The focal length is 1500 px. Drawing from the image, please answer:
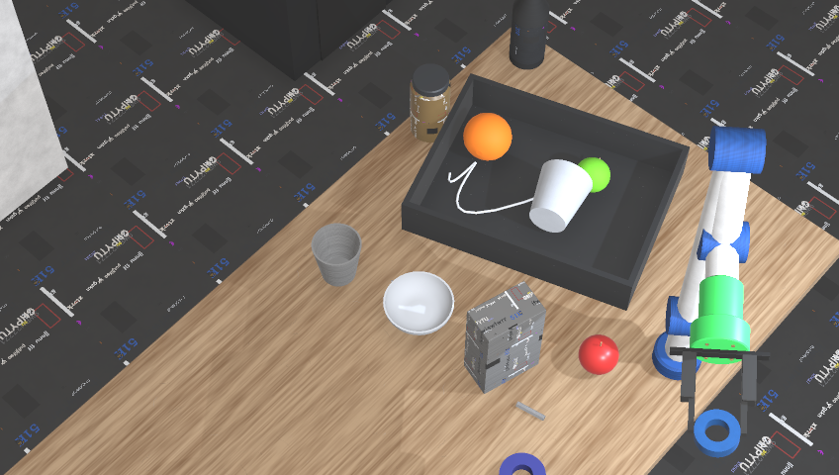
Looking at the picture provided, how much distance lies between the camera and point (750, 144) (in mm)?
1913

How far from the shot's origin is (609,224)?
8.274ft

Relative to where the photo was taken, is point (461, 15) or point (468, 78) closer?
point (468, 78)

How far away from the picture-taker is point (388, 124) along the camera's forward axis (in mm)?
3779

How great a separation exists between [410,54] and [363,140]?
0.980 feet

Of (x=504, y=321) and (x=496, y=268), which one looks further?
(x=496, y=268)

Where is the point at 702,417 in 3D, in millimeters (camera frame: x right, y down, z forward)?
(369, 234, 1947)

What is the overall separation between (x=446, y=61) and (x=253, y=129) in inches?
21.07

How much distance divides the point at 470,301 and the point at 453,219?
13.7cm

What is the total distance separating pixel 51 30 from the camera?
394.4 centimetres

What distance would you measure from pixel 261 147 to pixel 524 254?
145.2 centimetres

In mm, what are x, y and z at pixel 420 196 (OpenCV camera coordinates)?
(3, -69, 2526)

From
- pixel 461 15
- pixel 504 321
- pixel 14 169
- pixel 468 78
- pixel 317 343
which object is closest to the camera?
pixel 504 321

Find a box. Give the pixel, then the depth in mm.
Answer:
[504,336], 2225 mm

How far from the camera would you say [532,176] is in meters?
2.574

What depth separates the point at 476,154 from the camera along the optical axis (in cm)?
255.8

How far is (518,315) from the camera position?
223.0cm

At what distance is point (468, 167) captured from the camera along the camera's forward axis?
8.463ft
